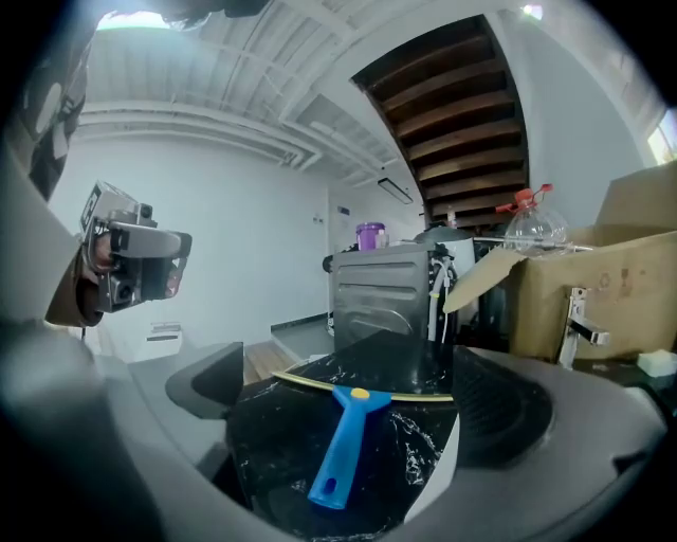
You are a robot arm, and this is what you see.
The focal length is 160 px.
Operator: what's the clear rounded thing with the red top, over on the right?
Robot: It's a clear plastic bottle or jug with a red cap.
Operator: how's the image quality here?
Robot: Strong fisheye distortion, dark corners, a bit soft
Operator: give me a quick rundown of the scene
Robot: A gripper is over a black marble-patterned surface, with a blue-handled squeegee lying between its jaws. Behind it are a grey metal appliance with a purple tub on top and an open cardboard box on the right. It's a white-walled room with dark wooden stairs overhead, and another hand-held device is visible on the left.
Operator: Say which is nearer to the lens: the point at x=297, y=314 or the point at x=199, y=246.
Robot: The point at x=199, y=246
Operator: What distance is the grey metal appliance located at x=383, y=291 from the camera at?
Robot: 0.65 m
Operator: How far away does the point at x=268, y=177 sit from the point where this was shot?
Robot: 1.82 m
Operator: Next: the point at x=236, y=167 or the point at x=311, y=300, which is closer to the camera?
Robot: The point at x=236, y=167
